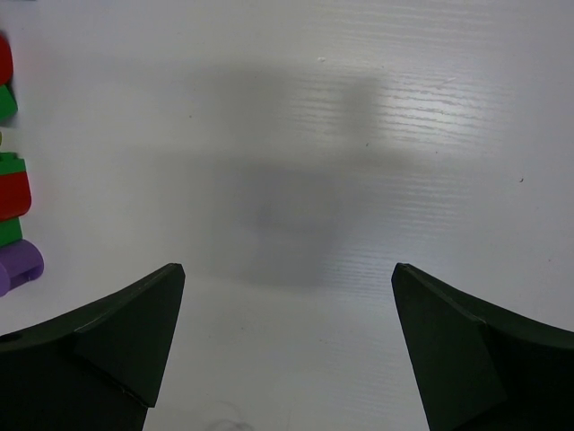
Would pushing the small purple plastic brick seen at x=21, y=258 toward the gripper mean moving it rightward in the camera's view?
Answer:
yes
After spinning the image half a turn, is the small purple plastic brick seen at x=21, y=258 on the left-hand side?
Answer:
no
